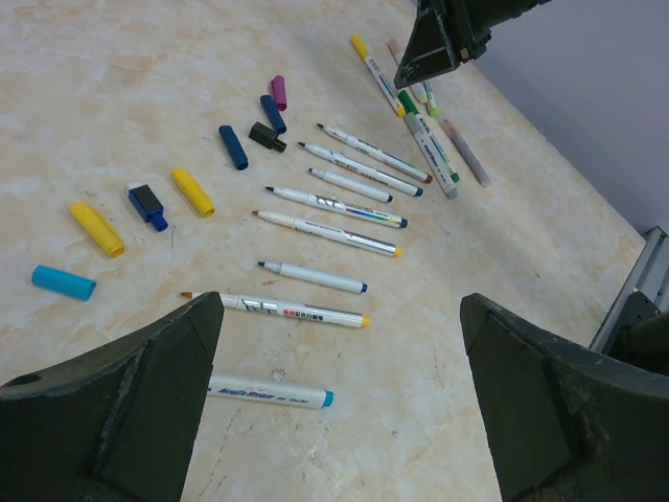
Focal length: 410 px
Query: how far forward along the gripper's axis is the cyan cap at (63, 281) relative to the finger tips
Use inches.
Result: approx. 2.1 inches
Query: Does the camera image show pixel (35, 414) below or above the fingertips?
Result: below
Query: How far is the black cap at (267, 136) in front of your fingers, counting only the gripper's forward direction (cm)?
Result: approx. 22.9 centimeters
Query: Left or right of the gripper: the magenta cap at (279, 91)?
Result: left
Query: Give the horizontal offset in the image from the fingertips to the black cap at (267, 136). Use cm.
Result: 6.8 centimeters left
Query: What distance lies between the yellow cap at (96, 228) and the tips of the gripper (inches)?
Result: approx. 7.5 inches
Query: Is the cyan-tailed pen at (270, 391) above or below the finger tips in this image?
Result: below
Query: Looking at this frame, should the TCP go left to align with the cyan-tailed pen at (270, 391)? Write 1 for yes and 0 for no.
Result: 1
